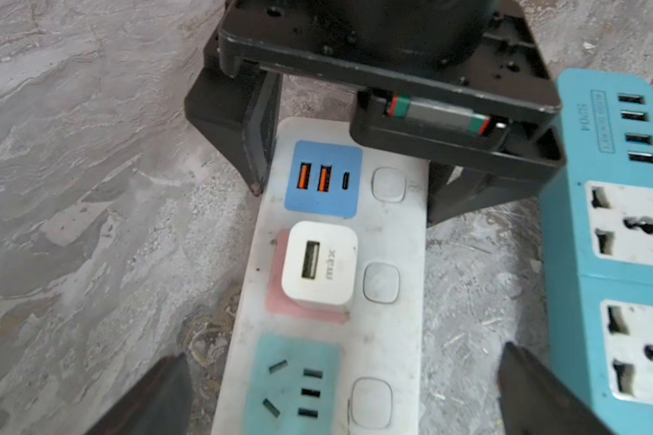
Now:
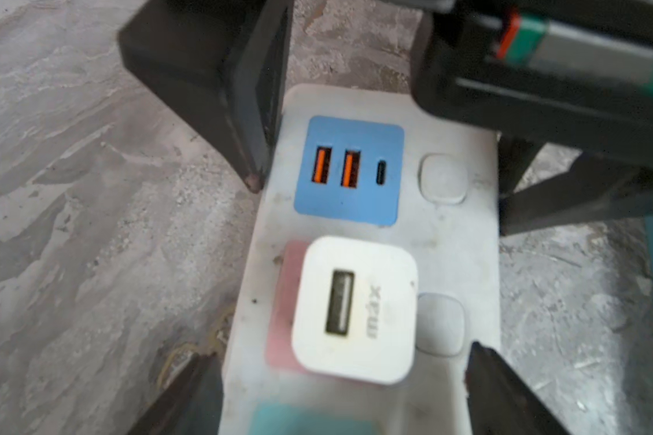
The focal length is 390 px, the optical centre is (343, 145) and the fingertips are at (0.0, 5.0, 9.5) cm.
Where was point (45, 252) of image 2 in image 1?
[95, 253]
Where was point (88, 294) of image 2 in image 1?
[129, 283]
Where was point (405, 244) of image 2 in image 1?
[358, 228]
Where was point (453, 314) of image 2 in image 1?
[391, 275]
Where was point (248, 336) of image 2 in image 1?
[254, 292]
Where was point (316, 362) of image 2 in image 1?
[295, 293]
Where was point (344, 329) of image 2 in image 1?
[313, 275]
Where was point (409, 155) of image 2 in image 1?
[365, 168]
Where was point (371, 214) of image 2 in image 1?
[338, 210]
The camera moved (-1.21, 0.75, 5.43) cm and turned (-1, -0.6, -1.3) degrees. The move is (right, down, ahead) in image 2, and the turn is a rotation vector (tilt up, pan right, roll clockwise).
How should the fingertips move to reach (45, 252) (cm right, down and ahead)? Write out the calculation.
Match in image 1: (95, 253)
Lens distortion: small
With the camera's turn undone = (95, 253) rotated by (1, 0.6, 1.3) degrees = (100, 239)
Disparity in x = 100 − 45 = 55 px
Pixels from centre = 100 − 343 = -243 px
Depth = (focal length × move right − pixels from centre × move ahead) ÷ disparity = (390 × (-1.21) − (-243) × 5.43) ÷ 55 = (-471.9 − (-1319.49)) ÷ 55 = 847.59 ÷ 55 = 15.4 cm
Right of the camera ≈ -11.8 cm
Down from the camera ≈ 4.0 cm
From the fingertips = (right, down, depth) − fingertips = (-11.8, 4.0, 15.4) − (0.0, 5.0, 9.5) = (-11.8, -1.0, 5.9) cm
Between the fingers? no
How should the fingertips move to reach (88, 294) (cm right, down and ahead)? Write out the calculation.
Match in image 1: (129, 283)
Lens distortion: small
With the camera's turn undone = (129, 283) rotated by (1, 0.6, 1.3) degrees = (133, 270)
Disparity in x = 133 − 88 = 45 px
Pixels from centre = 133 − 343 = -210 px
Depth = (focal length × move right − pixels from centre × move ahead) ÷ disparity = (390 × (-1.21) − (-210) × 5.43) ÷ 45 = (-471.9 − (-1140.3)) ÷ 45 = 668.4 ÷ 45 = 14.9 cm
Right of the camera ≈ -9.8 cm
Down from the camera ≈ 5.3 cm
From the fingertips = (right, down, depth) − fingertips = (-9.8, 5.3, 14.9) − (0.0, 5.0, 9.5) = (-9.8, 0.3, 5.4) cm
Between the fingers? no
